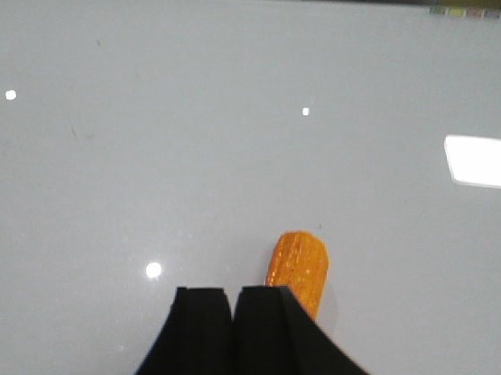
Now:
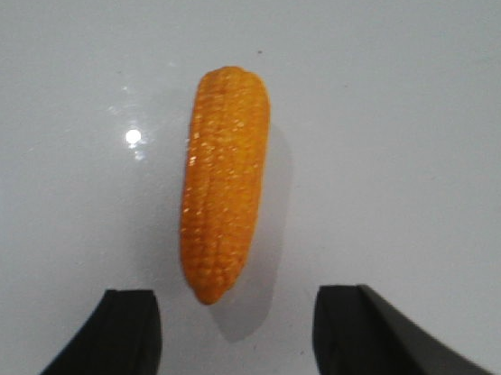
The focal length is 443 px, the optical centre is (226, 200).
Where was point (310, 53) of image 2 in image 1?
[358, 235]
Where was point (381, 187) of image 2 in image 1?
[405, 344]
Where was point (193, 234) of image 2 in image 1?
hidden
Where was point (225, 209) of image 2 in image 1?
hidden
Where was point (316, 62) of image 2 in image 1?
[362, 242]
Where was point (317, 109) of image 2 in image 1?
[360, 275]
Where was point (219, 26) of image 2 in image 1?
[293, 203]
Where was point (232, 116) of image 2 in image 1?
[302, 264]
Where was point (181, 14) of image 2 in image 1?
[267, 190]
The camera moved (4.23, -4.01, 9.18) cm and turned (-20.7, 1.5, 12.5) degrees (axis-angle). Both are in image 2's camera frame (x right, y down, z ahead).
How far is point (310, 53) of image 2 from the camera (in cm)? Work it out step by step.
Same point in image 1: (358, 235)
Lens distortion: small
Corrected for the turn = (358, 235) rotated by (20.7, -1.5, -12.5) degrees = (338, 43)
Disparity in x = 338 - 310 = 28 px
Pixels from centre = 338 - 226 = 112 px
Depth = (focal length · move right - pixels from centre · move ahead) / disparity = (443 · 4.23 - 112 · 9.18) / 28 = (1873.89 - 1028.16) / 28 = 845.73 / 28 = 30.2 cm
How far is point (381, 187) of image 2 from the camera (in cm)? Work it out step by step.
Same point in image 1: (405, 344)
Lens distortion: small
Corrected for the turn = (405, 344) rotated by (20.7, -1.5, -12.5) degrees = (395, 141)
Disparity in y = 141 - 187 = -46 px
Pixels from centre = 141 - 200 = -59 px
Depth = (focal length · move down - pixels from centre · move ahead) / disparity = (443 · (-4.01) - (-59) · 9.18) / (-46) = (-1776.43 - (-541.62)) / (-46) = -1234.81 / (-46) = 26.8 cm
